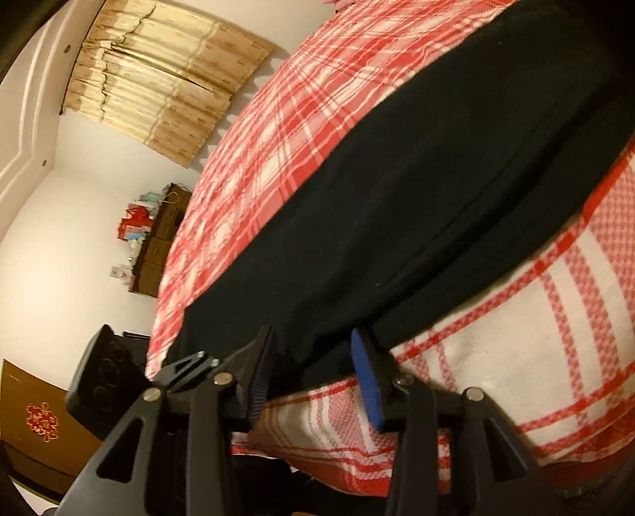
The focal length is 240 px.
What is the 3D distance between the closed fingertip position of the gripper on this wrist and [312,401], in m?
0.052

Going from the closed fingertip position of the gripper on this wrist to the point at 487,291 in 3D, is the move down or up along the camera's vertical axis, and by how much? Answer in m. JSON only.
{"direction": "up", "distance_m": 0.029}

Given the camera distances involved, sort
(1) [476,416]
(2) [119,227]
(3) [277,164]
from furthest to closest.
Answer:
(2) [119,227] > (3) [277,164] > (1) [476,416]

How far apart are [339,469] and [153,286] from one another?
8.145ft

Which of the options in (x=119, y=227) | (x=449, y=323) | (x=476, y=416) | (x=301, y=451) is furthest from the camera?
(x=119, y=227)

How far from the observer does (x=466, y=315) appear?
7.2 centimetres

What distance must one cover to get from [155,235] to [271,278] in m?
2.303

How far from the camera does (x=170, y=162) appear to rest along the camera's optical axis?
85.74 inches

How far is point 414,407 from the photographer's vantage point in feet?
0.207

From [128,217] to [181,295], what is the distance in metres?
2.388

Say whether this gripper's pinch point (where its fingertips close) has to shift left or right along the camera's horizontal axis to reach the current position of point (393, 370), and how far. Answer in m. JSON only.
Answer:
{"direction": "right", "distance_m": 0.031}

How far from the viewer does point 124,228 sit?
6.707ft

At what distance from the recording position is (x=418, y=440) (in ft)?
0.167

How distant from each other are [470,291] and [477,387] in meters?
0.034

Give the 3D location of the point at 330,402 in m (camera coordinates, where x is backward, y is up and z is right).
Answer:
(-0.131, -0.078, 0.012)

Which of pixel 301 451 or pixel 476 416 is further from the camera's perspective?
pixel 301 451

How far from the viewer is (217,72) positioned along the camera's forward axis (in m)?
1.475

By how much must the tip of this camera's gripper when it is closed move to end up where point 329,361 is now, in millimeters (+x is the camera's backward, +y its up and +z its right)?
(-7, -17, 11)

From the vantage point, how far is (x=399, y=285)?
96mm

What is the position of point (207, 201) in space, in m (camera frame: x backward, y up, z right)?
(-0.689, 0.218, -0.316)

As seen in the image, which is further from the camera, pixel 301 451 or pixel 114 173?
pixel 114 173

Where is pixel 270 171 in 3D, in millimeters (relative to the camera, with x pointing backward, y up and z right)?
(-335, 148, -58)

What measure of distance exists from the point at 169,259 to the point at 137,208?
204.4 centimetres

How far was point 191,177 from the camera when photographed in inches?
94.40

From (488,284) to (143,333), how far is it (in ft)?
8.522

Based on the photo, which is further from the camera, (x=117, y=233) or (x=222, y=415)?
(x=117, y=233)

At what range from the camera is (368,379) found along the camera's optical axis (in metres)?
0.086
